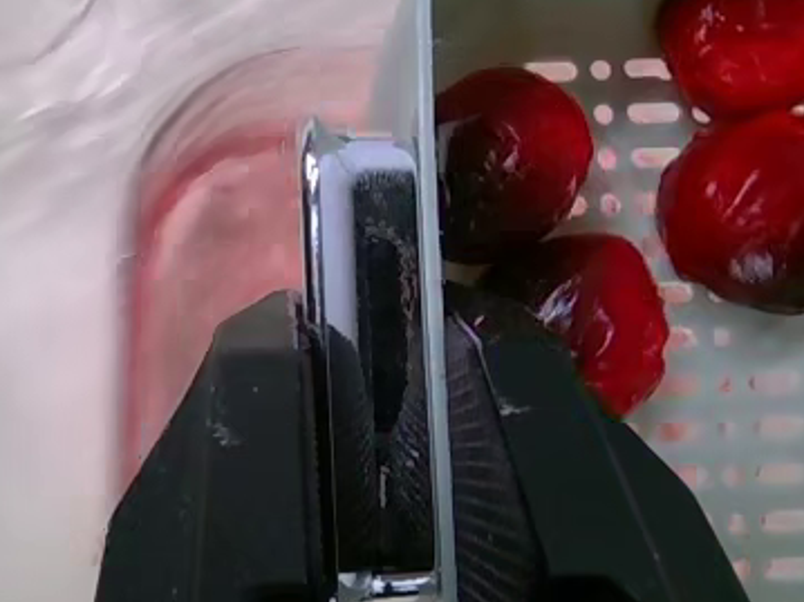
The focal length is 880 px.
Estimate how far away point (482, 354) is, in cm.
7.4
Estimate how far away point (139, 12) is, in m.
0.26
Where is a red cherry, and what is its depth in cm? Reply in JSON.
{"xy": [769, 204], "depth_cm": 12.7}
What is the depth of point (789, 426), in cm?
14.5
